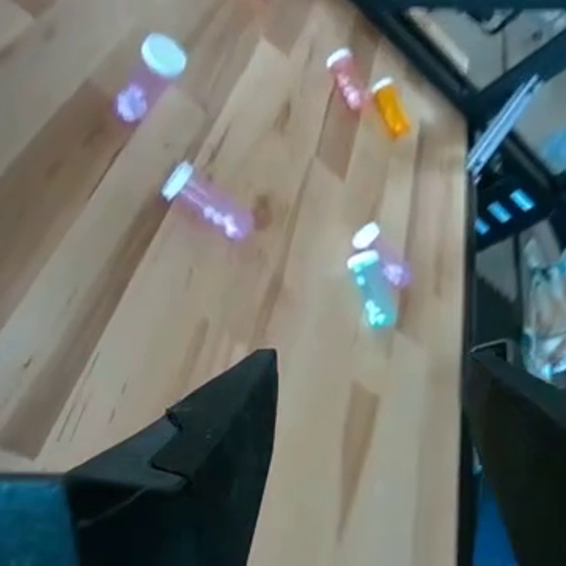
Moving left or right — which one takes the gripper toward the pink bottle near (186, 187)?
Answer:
Left.
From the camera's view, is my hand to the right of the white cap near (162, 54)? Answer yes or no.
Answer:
Yes.
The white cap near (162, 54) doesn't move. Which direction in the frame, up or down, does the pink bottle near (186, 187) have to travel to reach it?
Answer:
Up.
